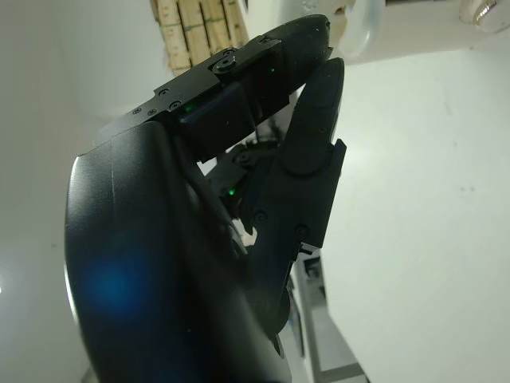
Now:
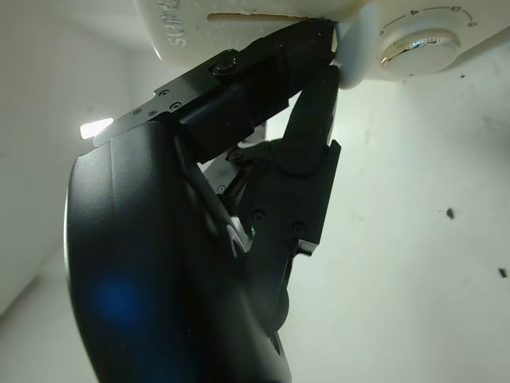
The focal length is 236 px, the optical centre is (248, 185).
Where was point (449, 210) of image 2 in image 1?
out of view
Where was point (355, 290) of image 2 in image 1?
out of view
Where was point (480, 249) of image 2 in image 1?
out of view
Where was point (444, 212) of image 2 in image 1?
out of view
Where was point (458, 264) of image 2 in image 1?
out of view
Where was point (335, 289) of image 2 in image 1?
[490, 227]
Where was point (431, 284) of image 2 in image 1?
out of view
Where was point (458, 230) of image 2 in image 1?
out of view
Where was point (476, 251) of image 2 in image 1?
out of view
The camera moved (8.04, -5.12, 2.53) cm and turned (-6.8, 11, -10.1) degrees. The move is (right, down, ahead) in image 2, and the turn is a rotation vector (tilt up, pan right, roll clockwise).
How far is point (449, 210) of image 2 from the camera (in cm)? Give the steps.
Same point in image 1: out of view, so can't triangulate
Depth ≈ 12.7 cm
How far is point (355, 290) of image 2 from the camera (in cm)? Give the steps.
Same point in image 1: out of view, so can't triangulate
Depth ≈ 19.1 cm
